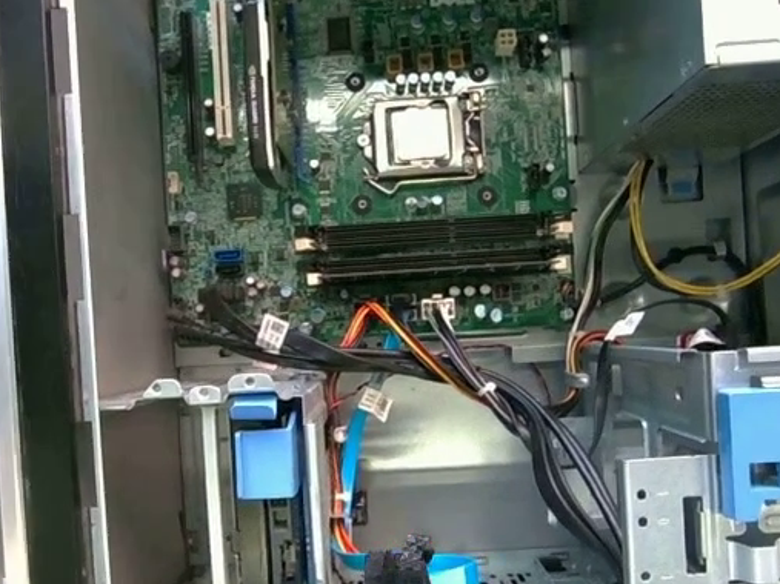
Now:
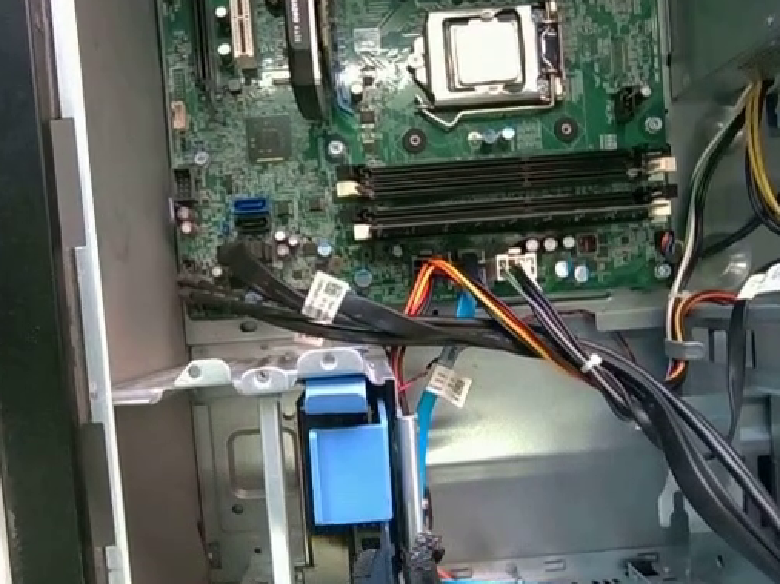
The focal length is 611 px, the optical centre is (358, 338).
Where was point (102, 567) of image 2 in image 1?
[87, 523]
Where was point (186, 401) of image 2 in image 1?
[175, 413]
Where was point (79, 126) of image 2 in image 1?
[82, 219]
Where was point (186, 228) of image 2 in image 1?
[176, 273]
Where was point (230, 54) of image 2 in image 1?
[214, 135]
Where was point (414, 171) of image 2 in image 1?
[360, 229]
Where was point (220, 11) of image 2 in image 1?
[208, 101]
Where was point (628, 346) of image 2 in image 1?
[542, 375]
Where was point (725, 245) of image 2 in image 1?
[624, 291]
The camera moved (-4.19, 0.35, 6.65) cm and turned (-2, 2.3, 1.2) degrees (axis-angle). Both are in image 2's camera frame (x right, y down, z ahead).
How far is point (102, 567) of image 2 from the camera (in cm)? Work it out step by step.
Match in image 1: (87, 523)
Lens distortion: small
With the camera's turn undone = (87, 523) rotated by (2, -2.3, -1.2) degrees = (64, 509)
Parallax in y = 509 - 567 = -58 px
Pixels from centre = 509 - 338 = 171 px
Depth = (focal length * move down - pixels from centre * move ahead) / parallax = (611 * 0.35 - 171 * 6.65) / (-58) = (213.85 - 1137.15) / (-58) = -923.3 / (-58) = 15.9 cm
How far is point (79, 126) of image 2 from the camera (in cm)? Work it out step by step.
Match in image 1: (82, 219)
Lens distortion: small
With the camera's turn undone = (82, 219) rotated by (2, -2.3, -1.2) degrees = (47, 200)
Parallax in y = 200 - 126 = 74 px
Pixels from centre = 200 - 338 = -138 px
Depth = (focal length * move down - pixels from centre * move ahead) / parallax = (611 * 0.35 - (-138) * 6.65) / 74 = (213.85 - (-917.7)) / 74 = 1131.55 / 74 = 15.3 cm
